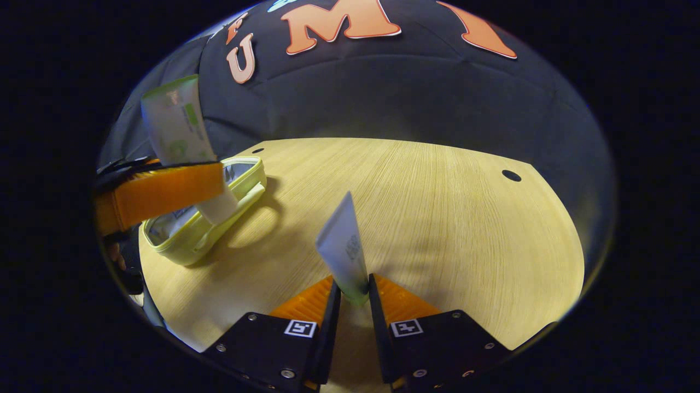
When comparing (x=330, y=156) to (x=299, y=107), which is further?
(x=299, y=107)

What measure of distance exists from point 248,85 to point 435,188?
787mm

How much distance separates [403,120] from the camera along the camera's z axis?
42.1 cm

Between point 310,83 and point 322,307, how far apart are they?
1.956 feet

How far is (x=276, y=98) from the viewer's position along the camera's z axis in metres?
0.490

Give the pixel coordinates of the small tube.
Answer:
[344,248]

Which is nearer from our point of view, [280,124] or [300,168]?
[300,168]

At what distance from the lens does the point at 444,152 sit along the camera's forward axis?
0.389 meters

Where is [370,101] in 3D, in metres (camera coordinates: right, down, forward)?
(0.050, -0.314, 0.410)

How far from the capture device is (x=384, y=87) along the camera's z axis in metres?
0.360

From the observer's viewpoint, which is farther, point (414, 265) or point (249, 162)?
point (249, 162)

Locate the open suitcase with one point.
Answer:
[202, 229]

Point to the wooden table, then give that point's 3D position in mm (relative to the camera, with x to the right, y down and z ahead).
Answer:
(437, 208), at (127, 11, 241)

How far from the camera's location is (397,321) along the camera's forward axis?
74 mm

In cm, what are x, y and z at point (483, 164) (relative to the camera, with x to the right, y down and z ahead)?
(31.9, -10.4, 32.9)

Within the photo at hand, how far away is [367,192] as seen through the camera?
0.292 metres

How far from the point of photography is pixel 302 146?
1.739 ft

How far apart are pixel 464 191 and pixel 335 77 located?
465 millimetres

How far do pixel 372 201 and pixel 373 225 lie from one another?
0.056 m

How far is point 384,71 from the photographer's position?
320 millimetres
